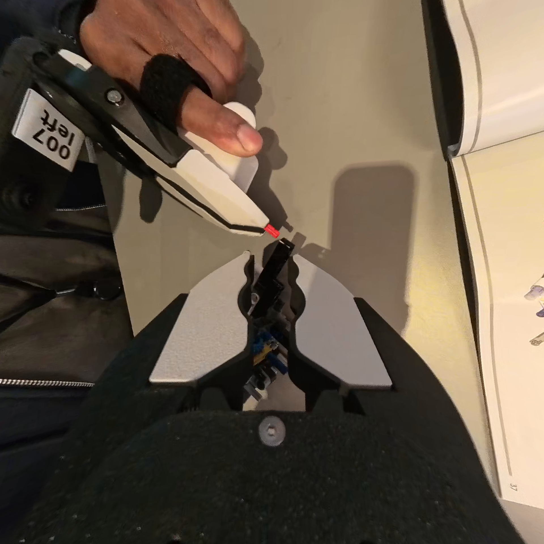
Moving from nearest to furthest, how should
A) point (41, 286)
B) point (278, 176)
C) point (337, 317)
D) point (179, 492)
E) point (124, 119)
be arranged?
1. point (179, 492)
2. point (337, 317)
3. point (124, 119)
4. point (278, 176)
5. point (41, 286)

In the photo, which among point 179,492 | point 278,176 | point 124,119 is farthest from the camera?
point 278,176

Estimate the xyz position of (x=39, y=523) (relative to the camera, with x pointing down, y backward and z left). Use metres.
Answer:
(0.044, -0.040, 0.041)

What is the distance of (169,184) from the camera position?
153 mm

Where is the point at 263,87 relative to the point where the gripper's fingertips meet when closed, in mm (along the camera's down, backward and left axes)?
(-135, -33, 6)

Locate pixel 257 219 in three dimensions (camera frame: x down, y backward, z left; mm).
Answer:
(-31, -133, 8)

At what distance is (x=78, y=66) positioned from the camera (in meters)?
0.114

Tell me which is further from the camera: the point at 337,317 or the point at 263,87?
the point at 263,87

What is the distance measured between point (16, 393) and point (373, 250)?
31.6 cm

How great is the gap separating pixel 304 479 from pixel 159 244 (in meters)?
0.249

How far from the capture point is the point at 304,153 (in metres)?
0.166

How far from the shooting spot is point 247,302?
0.105 metres

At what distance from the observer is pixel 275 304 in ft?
0.558

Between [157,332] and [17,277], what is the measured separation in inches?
9.83

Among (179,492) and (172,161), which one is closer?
(179,492)

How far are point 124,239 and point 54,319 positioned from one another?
0.107 m

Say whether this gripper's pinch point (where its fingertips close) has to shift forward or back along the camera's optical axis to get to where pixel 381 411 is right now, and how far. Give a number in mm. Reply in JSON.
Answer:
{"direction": "back", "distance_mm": 87}

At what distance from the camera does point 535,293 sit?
104mm

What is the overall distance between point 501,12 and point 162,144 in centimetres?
15.0

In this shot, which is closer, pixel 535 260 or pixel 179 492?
pixel 179 492

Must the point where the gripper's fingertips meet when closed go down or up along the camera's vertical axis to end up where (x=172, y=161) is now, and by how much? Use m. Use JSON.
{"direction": "up", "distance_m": 0.046}

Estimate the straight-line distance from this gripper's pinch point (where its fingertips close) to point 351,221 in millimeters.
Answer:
61

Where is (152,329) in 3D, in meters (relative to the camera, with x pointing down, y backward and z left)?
(0.020, -0.078, 0.041)

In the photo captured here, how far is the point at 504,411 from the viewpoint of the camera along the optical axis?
4.79 inches

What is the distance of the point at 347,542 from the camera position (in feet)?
0.121

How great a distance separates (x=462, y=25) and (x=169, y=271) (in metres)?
0.259

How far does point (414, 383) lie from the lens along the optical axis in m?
0.064
